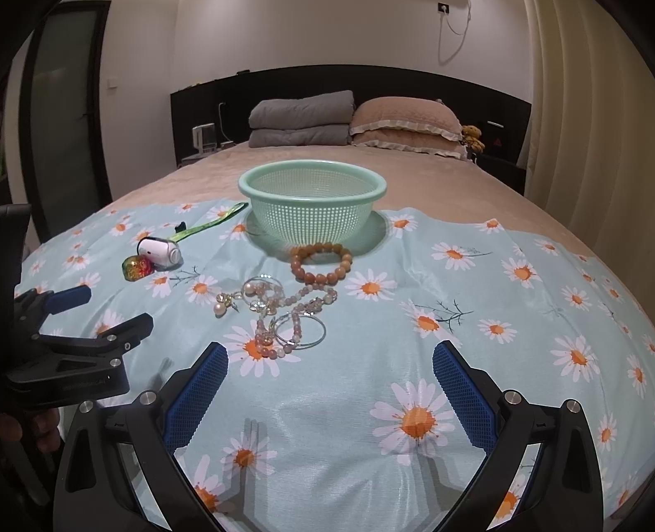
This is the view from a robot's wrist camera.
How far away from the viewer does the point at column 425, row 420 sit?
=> 13.8 centimeters
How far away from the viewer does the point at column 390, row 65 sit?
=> 136.0 centimeters
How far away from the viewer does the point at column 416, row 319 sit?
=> 22.2 centimeters
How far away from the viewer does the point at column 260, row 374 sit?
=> 16.8 centimeters
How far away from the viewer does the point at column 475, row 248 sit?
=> 32.7 centimeters
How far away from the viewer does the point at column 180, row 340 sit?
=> 19.1 centimeters
